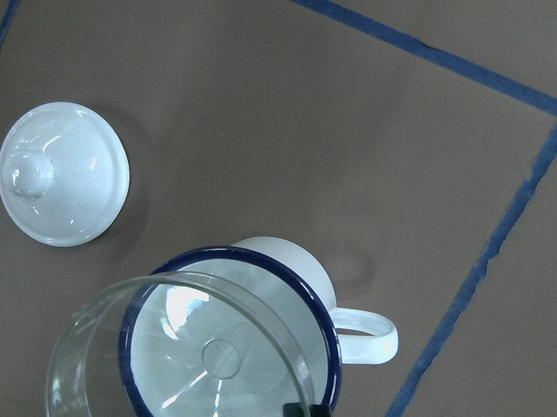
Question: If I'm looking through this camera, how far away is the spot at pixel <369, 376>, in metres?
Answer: Approximately 0.279m

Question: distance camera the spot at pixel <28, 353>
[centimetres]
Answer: Approximately 33.0cm

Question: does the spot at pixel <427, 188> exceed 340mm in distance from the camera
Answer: Nope

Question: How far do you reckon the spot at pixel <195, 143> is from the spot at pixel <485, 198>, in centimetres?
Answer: Approximately 20.0cm

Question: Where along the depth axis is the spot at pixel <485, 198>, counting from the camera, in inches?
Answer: Approximately 10.2in

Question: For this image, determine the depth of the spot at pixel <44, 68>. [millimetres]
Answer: Approximately 314mm

